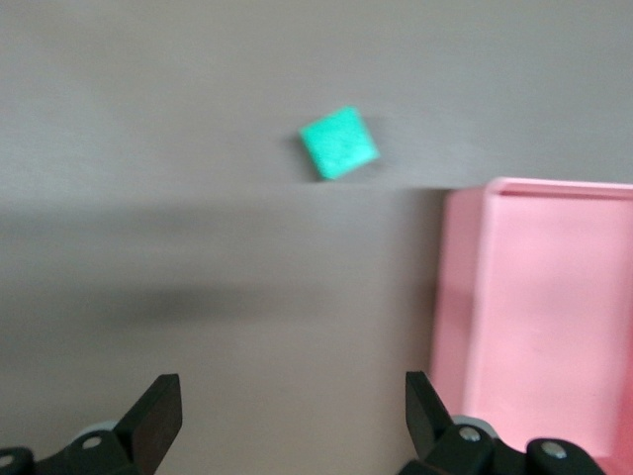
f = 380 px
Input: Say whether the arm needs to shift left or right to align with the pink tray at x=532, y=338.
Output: Right
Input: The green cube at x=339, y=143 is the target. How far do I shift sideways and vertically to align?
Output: 31 millimeters right, 122 millimeters up
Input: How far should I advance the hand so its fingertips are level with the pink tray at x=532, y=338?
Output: 248 millimeters
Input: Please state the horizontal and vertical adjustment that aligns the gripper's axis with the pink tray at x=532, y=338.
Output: 250 millimeters right, 80 millimeters down
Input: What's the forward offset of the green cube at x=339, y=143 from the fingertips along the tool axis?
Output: 182 millimeters
